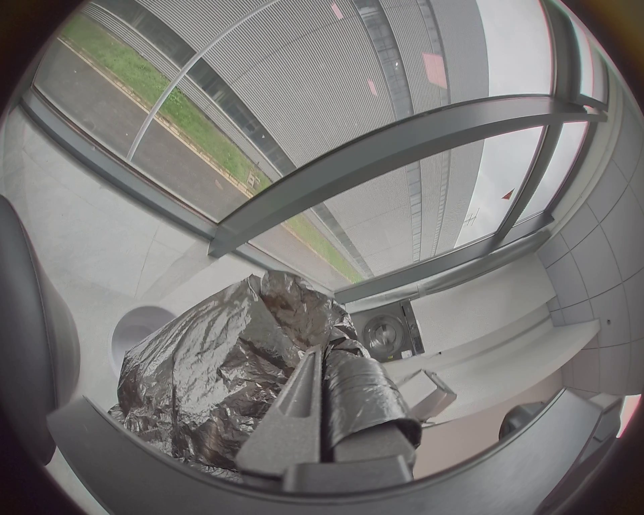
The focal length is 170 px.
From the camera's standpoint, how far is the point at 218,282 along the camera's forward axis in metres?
0.779

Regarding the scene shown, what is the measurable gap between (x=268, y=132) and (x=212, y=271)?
66.8cm

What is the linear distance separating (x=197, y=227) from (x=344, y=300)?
1.561 metres

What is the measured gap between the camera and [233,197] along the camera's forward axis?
2.312ft

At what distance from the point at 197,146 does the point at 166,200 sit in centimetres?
30.0

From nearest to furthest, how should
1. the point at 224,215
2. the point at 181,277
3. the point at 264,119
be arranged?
the point at 264,119, the point at 181,277, the point at 224,215

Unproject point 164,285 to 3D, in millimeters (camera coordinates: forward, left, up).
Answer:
(525, 616, -108)

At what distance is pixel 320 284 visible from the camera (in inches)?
65.67

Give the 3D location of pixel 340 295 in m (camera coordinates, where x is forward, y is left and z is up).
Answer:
(1.879, -0.206, -0.420)

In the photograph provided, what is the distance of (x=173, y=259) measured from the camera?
0.596 metres

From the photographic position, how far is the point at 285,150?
1.858 ft

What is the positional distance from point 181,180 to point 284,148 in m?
0.459

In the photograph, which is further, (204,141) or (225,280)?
(225,280)

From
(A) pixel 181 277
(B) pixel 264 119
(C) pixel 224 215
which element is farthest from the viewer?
(C) pixel 224 215

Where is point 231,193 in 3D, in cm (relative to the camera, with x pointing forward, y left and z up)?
(69.1, 40.6, 28.5)

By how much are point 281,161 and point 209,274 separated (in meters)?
0.611

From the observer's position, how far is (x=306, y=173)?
0.578 metres

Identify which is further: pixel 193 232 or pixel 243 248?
pixel 243 248

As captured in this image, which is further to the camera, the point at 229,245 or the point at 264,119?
the point at 229,245

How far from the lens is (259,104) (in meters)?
0.412

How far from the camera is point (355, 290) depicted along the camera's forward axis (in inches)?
72.39

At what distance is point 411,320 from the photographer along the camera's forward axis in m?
1.489

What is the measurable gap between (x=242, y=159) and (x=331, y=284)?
137.6 cm
